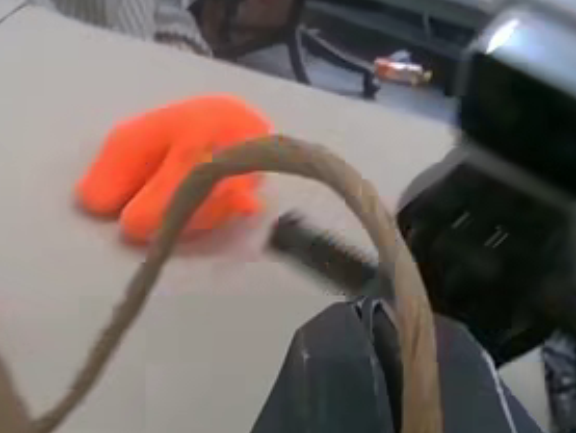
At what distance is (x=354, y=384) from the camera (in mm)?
72

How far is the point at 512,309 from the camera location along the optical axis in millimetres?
228

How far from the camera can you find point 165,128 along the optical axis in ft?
1.465

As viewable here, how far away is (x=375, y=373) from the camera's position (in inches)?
2.88

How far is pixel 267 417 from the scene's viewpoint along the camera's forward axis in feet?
0.242

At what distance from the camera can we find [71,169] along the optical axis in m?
0.475

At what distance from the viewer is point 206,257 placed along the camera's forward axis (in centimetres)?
42.9

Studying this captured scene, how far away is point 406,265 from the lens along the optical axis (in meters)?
0.078

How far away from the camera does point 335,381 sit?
72 mm
